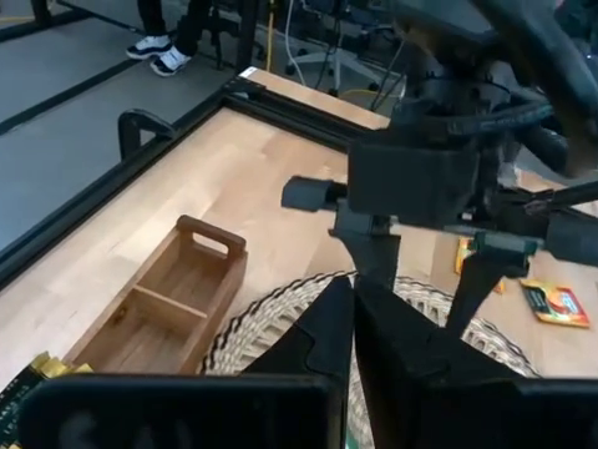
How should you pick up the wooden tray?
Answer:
Grip it by its cut-out handle and keep it level.
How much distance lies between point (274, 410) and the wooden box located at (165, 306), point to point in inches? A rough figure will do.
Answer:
13 in
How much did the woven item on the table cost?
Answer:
I can't tell its price from the photo.
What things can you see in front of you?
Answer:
A wooden tray, a round woven item, shiny packets, a robot gripper, a table and someone's sneakers.
